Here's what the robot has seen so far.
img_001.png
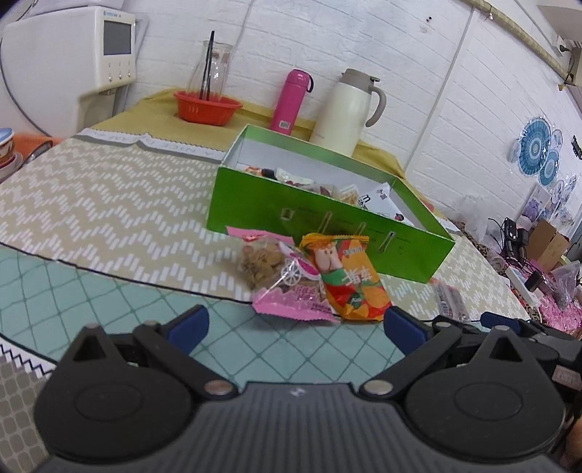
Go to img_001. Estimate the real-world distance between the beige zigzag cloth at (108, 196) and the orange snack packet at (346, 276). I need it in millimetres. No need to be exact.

Straight line: 266 millimetres.

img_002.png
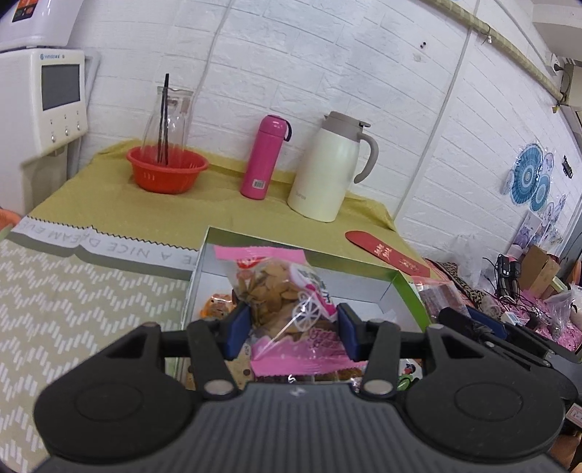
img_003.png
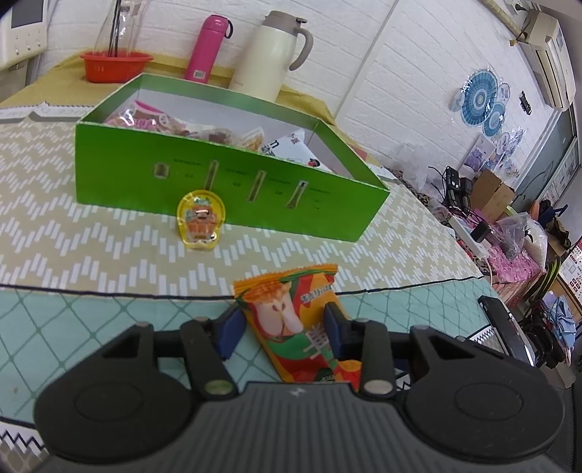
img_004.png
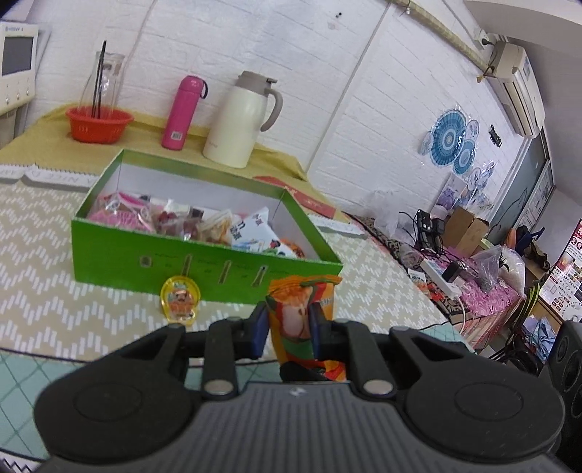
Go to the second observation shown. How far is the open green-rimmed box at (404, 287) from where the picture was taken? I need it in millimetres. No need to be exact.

Looks like 362 millimetres.

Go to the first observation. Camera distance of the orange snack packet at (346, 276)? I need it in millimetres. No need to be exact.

It's about 237 millimetres away.

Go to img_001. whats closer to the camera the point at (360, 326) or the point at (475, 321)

Should be the point at (360, 326).

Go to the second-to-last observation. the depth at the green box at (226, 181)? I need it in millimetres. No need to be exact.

About 200 millimetres.

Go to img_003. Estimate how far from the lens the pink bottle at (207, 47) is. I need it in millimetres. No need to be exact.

516 millimetres, roughly.

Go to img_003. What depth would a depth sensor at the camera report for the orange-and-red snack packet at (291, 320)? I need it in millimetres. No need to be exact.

139 millimetres or so.

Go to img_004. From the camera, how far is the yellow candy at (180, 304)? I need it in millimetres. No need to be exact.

It's 226 millimetres away.

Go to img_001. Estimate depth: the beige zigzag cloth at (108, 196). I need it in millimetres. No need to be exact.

Estimated at 252 millimetres.

